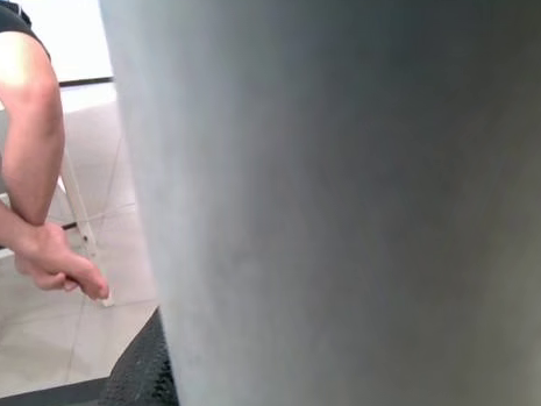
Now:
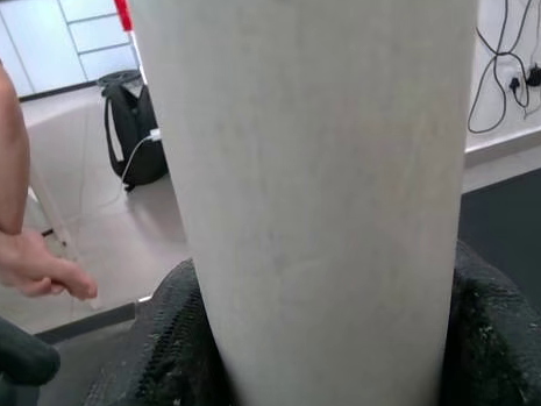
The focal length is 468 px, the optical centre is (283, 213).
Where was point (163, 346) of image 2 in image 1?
on the gripper
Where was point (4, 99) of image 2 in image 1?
[46, 94]
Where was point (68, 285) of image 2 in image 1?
[81, 283]
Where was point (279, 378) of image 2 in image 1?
out of view
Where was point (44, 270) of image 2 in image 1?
[60, 265]
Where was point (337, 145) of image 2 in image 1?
out of view
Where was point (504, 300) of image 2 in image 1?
on the gripper
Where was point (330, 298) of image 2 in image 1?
out of view
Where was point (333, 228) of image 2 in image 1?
out of view
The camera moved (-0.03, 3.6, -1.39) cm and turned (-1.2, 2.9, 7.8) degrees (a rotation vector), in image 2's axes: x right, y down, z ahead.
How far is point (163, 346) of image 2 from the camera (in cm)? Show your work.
Match in image 1: it moves with the camera, so can't triangulate
Estimated depth ≈ 6.2 cm
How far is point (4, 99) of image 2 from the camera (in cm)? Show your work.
Match in image 1: (46, 94)
Lens distortion: small
Corrected for the turn = (46, 94) rotated by (1.2, -2.9, -7.8) degrees = (-1, 116)
Parallax in y = 116 − 99 = 17 px
Pixels from centre = 116 − 213 = -97 px
Depth = (focal length × move down − pixels from centre × move ahead) ÷ parallax = (468 × 3.6 − (-97) × (-1.39)) ÷ 17 = (1684.8 − 134.83) ÷ 17 = 1549.97 ÷ 17 = 91.2 cm
